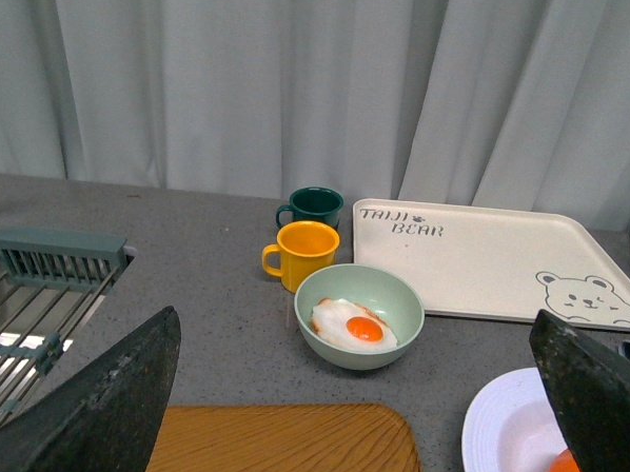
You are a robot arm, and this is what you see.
**Question:** Robot, is the plate located at (x=511, y=436) under 50 centimeters from your finger tips?
**Answer:** Yep.

